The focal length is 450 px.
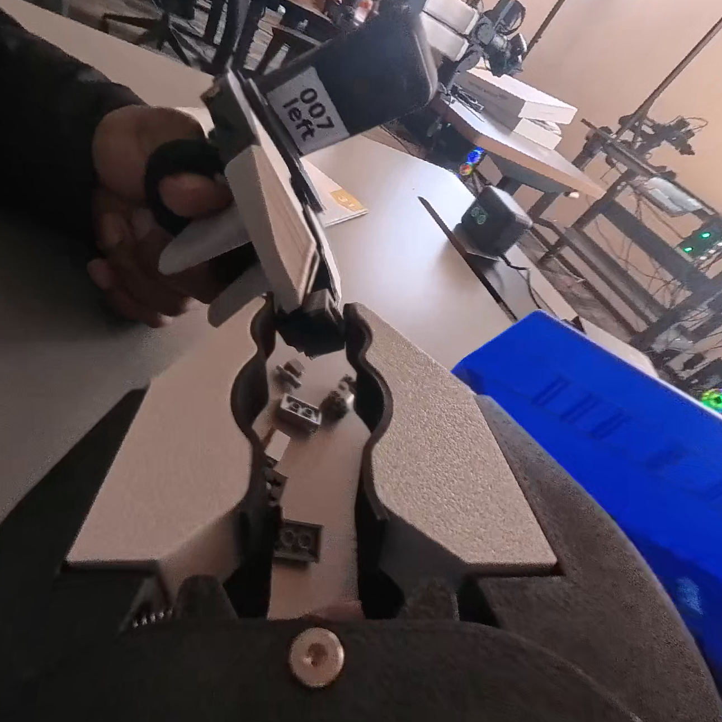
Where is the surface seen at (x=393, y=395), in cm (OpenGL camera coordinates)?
(0.6, -0.7, -9.7)

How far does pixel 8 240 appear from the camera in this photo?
0.23 m

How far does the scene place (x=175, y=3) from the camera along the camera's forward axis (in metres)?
2.67

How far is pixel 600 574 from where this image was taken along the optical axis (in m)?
0.07

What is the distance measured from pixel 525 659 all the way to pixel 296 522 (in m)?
0.16

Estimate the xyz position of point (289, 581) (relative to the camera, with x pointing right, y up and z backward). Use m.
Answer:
(-0.032, -0.095, -0.194)

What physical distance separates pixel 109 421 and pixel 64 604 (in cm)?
3.5

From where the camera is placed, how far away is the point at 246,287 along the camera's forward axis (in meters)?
0.19

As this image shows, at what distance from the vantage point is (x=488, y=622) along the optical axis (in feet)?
0.20

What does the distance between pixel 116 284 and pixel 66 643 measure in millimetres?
196

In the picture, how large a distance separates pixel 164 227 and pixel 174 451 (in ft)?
0.44

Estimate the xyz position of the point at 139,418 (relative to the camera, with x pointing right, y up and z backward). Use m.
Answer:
(-0.043, -0.011, -0.084)

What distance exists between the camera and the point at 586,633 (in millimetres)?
61

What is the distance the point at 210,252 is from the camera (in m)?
0.16

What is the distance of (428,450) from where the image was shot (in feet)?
0.28

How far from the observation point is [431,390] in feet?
0.33
